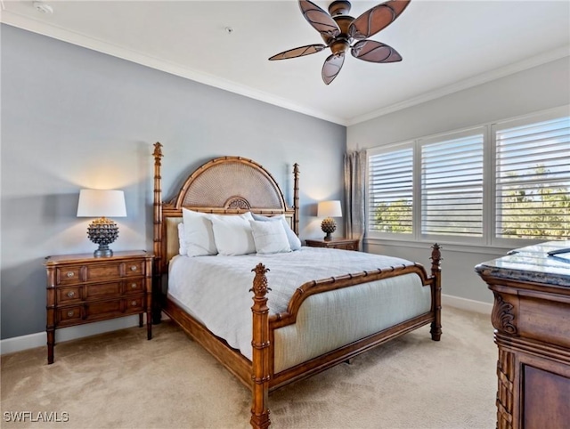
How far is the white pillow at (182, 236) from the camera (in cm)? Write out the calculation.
Edge pixels: (180, 222), (183, 255)
Actual size ≈ 36.9 cm
Apparent size = √((183 - 180)² + (255 - 222)²) = 33 px
Focal length ≈ 290 px
Distance from the camera = focal length × actual size / apparent size = 290 × 36.9 / 33 = 324.3 cm
